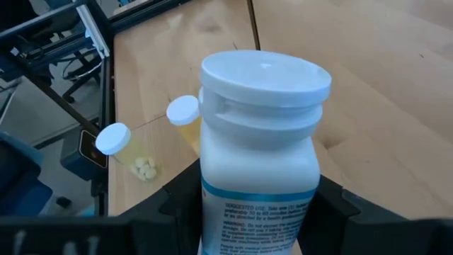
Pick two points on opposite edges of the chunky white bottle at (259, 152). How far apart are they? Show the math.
Real size ≈ 3.6 cm
Opposite edges: (201, 152), (315, 152)
Size in the image = 315 - 201 = 114 px
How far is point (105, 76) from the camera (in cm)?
45.7
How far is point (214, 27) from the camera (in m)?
0.461
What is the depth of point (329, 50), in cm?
32.9
